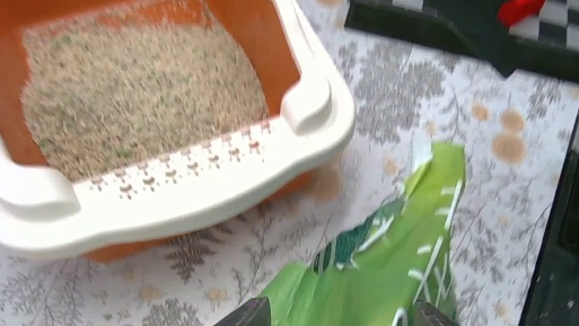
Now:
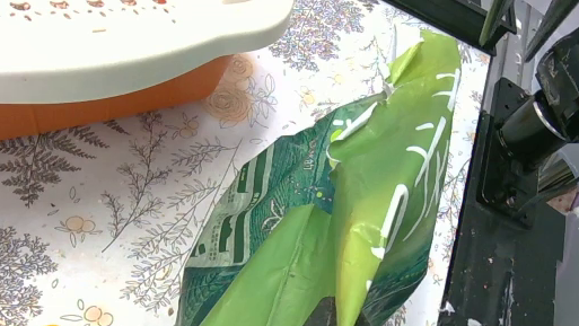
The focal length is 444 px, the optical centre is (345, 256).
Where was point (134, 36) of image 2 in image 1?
[237, 178]
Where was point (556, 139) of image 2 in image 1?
out of view
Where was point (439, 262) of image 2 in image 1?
[511, 309]
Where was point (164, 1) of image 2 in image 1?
[257, 145]
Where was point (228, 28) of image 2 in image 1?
[302, 155]
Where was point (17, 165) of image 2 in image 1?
[178, 254]
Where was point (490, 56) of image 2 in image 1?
out of view
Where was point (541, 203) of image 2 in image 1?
out of view
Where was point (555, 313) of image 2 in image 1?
out of view
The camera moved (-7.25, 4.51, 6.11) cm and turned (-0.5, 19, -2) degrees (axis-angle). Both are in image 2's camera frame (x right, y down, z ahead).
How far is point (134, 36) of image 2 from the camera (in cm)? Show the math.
Same point in image 1: (237, 178)
Lens distortion: small
Without the rotation = (237, 178) rotated by (0.5, -19, 2) degrees = (63, 155)
Shift in y = 155 − 36 = 119 px
Pixels from centre = 155 − 256 = -101 px
Depth = (focal length × move down − pixels from centre × move ahead) ÷ shift = (444 × 4.51 − (-101) × 6.11) ÷ 119 = (2002.44 − (-617.11)) ÷ 119 = 2619.55 ÷ 119 = 22.0 cm
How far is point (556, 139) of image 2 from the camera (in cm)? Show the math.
Same point in image 1: out of view, so can't triangulate
Depth by eye ≈ 43.6 cm
